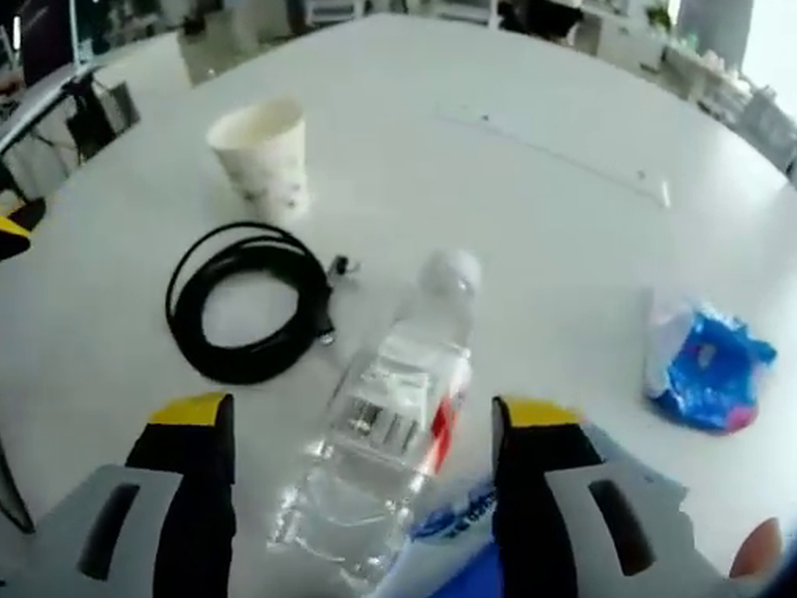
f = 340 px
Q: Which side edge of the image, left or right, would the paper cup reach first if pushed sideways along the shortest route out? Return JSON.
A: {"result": "left"}
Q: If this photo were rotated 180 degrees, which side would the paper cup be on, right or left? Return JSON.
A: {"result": "right"}
